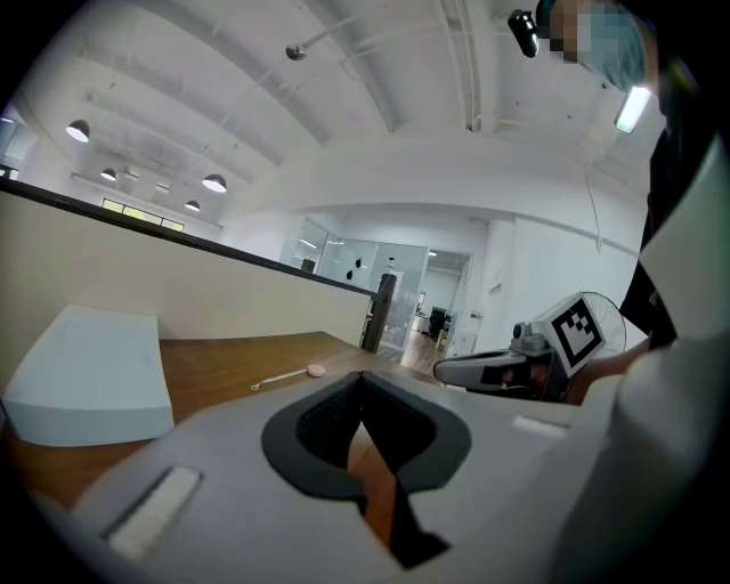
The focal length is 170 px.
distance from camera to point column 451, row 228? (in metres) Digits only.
3.40
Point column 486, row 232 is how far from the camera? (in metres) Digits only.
3.06
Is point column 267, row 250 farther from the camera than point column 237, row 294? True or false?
true
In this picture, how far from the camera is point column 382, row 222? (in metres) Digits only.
4.07
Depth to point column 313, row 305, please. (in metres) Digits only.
0.79
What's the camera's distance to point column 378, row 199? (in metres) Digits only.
2.19
